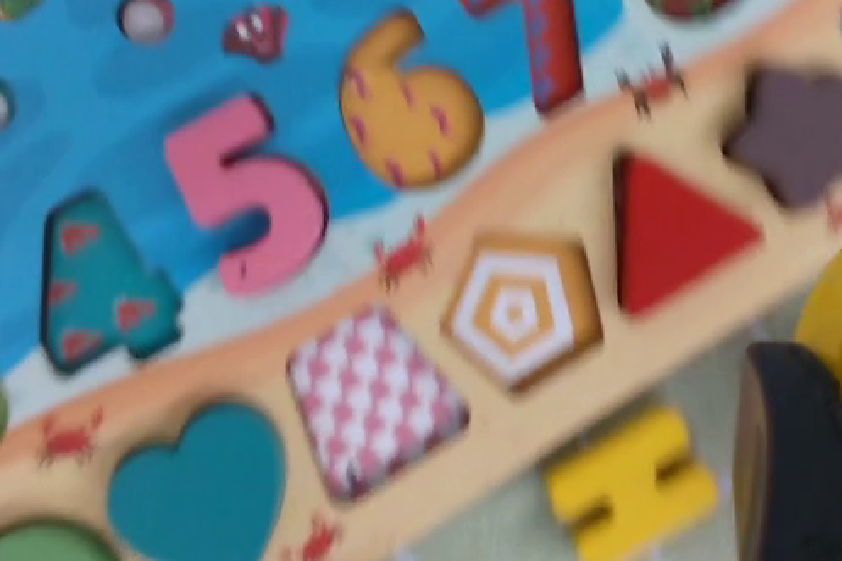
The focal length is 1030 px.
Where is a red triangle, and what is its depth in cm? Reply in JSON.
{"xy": [670, 231], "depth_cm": 23.1}
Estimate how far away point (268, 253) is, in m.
0.219
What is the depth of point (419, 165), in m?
0.229
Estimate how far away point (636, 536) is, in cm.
22.6
